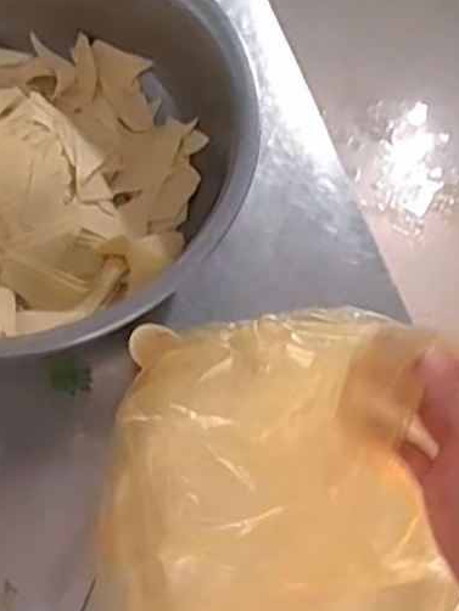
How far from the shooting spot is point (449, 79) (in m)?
1.863

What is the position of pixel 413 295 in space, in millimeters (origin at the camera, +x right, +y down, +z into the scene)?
(352, -15, 1583)

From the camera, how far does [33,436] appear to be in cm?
62.6

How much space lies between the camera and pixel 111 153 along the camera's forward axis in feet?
2.347

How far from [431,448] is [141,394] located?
8.86 inches

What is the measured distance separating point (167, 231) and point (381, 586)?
1.125 ft

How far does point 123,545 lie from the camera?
0.577 meters

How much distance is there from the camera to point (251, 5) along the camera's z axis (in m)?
0.834

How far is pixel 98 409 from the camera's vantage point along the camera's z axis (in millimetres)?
640

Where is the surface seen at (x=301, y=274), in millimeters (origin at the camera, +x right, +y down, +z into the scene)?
(62, -25, 718)

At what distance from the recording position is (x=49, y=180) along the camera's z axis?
25.18 inches

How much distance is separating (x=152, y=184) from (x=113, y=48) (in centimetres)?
13.1

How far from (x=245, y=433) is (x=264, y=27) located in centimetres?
46.5

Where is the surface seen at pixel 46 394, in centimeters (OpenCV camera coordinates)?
(-14.7, 7.3, 63.9)

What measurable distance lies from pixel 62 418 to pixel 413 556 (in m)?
0.293

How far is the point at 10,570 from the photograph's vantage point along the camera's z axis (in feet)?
1.913

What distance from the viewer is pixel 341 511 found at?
50.1cm

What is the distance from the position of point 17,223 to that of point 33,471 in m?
0.192
